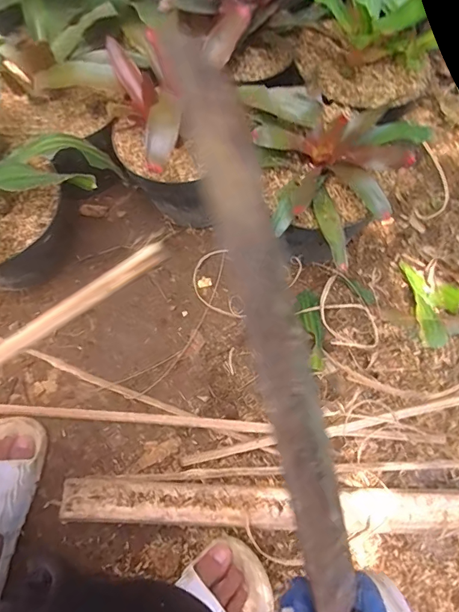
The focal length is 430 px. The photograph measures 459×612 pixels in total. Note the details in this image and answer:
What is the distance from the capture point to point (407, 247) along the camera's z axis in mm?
719

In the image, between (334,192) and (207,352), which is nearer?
(334,192)

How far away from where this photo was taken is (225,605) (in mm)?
488

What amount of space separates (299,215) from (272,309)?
1.356 ft

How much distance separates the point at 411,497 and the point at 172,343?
39.1cm

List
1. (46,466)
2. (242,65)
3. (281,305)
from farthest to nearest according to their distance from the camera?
(242,65), (46,466), (281,305)

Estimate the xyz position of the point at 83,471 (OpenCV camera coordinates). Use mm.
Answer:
(-207, 234, 605)

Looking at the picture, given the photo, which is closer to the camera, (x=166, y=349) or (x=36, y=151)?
(x=36, y=151)

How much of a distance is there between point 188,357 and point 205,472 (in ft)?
0.565

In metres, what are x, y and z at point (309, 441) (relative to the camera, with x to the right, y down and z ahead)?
(0.036, 0.061, 0.193)

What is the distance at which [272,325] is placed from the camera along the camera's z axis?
182 mm

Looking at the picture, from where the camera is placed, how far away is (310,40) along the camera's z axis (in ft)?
2.230

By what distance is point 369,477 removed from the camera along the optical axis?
0.582 m

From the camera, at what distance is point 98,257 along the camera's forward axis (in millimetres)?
728

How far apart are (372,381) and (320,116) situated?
37.6cm

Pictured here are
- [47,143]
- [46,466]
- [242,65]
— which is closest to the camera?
[47,143]

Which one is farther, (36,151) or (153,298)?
(153,298)

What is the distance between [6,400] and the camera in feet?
2.113

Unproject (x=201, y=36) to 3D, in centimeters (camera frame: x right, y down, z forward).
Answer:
(-3.8, -37.4, 59.3)

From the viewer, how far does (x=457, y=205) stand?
750mm

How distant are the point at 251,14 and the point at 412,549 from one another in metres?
0.758

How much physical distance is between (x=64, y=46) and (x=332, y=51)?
15.73 inches

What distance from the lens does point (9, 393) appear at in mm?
648
